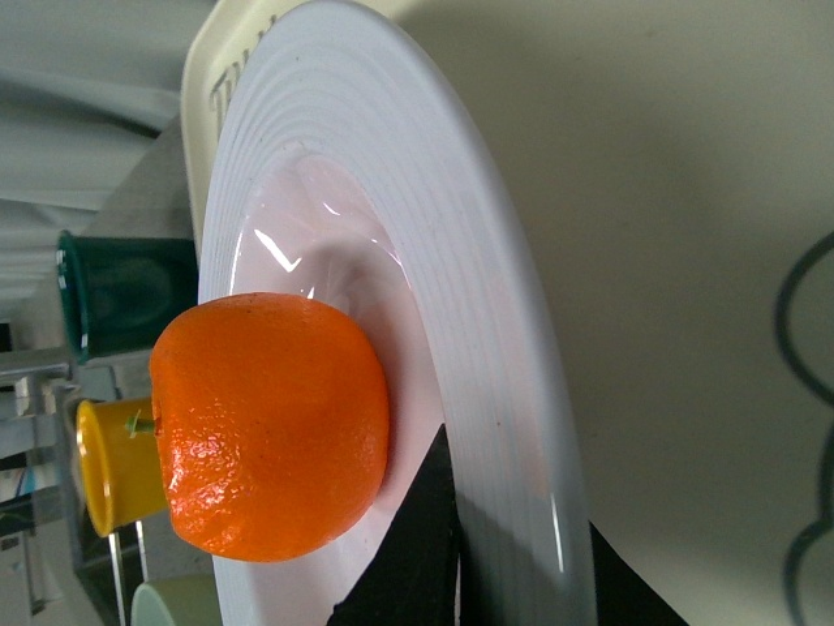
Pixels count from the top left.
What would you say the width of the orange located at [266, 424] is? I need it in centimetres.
5.8 centimetres
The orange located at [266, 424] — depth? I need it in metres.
0.121 metres
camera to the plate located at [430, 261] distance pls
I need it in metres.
0.076 metres
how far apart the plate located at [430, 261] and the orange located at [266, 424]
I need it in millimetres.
67 millimetres
